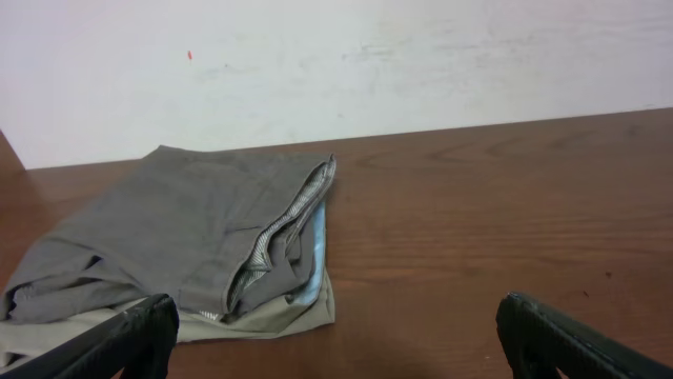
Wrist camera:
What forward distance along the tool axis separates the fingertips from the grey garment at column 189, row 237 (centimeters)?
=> 18.0 centimeters
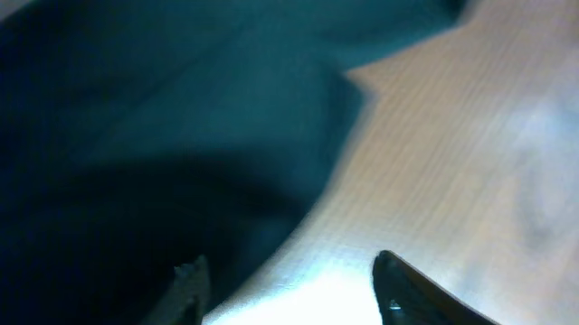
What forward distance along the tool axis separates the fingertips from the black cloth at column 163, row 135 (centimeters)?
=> 5.0 centimeters
